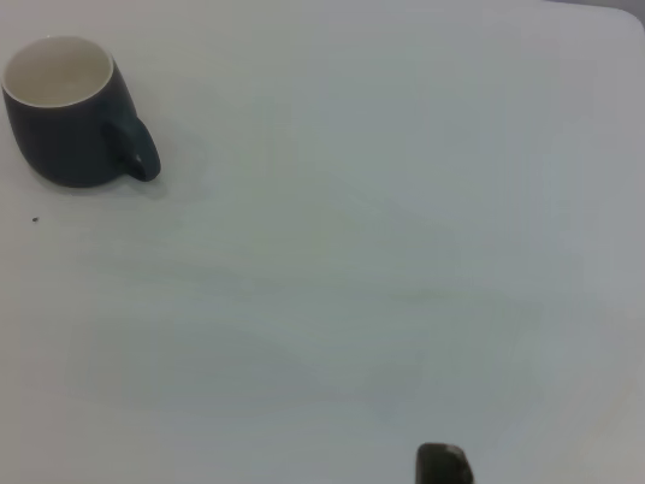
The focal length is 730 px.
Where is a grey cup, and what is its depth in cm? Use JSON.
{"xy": [65, 137], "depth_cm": 54.1}
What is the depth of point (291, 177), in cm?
61.3
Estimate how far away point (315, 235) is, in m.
0.583
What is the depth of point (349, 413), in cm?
50.5
